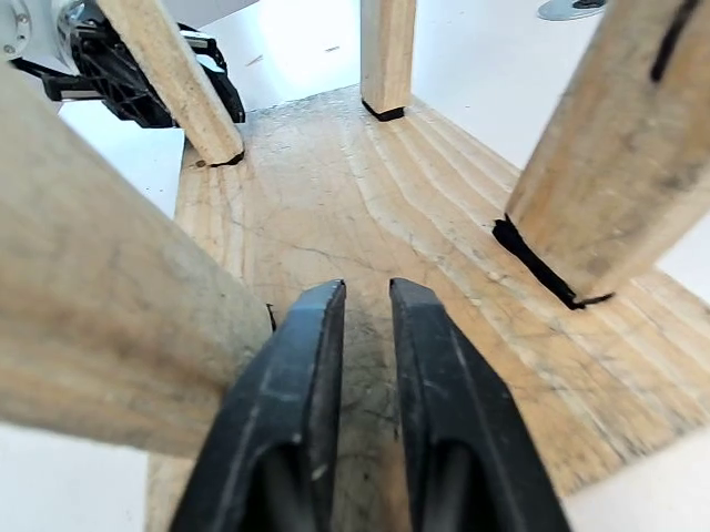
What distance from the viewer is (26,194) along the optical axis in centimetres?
5.8

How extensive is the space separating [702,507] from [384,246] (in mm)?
116

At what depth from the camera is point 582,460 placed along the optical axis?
0.261ft

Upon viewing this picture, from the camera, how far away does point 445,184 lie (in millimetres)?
157

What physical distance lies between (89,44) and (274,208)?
168 mm

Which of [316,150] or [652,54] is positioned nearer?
[652,54]

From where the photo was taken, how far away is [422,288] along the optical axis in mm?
92

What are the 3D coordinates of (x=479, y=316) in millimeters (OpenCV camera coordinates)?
(38, 13, 110)

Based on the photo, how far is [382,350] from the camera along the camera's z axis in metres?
0.107

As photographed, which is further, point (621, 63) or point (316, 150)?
point (316, 150)

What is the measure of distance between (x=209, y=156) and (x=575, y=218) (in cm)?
21.8

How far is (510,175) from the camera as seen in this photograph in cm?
15.6

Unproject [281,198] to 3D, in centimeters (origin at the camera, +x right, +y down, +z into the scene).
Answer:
(-4.3, -4.1, 17.6)

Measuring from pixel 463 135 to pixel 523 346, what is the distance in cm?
13.6

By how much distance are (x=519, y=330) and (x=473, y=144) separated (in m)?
0.118

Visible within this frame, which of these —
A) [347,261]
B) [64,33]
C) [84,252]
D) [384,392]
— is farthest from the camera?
[64,33]

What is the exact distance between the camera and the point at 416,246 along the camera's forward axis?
0.133 meters

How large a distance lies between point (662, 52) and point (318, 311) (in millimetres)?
93

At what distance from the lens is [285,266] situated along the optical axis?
0.142 meters

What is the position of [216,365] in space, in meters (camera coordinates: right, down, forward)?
(-0.033, 0.020, 0.076)

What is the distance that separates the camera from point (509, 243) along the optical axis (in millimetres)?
123

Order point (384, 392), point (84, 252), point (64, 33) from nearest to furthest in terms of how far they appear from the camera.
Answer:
point (84, 252), point (384, 392), point (64, 33)

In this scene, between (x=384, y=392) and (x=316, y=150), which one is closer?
(x=384, y=392)
